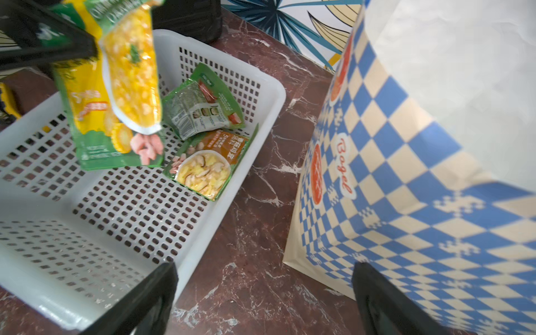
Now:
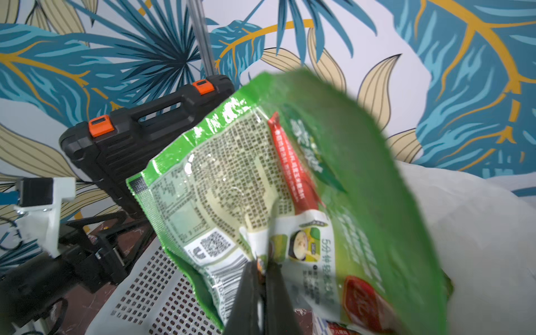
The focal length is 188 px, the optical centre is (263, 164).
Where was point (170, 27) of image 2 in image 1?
out of view
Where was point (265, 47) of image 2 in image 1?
out of view
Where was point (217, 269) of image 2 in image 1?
moved
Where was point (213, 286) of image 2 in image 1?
moved
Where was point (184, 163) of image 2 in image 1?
moved
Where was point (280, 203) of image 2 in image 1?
moved
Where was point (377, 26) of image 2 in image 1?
out of view
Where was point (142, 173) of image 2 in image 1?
moved
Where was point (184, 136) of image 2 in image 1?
moved
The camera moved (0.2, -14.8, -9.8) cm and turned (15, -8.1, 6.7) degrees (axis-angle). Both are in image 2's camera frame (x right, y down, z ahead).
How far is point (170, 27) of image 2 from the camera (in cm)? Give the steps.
Same point in image 1: out of view, so can't triangulate
Depth by eye: about 56.4 cm
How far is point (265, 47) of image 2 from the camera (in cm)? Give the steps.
Same point in image 1: out of view, so can't triangulate
Depth by eye: about 54.5 cm
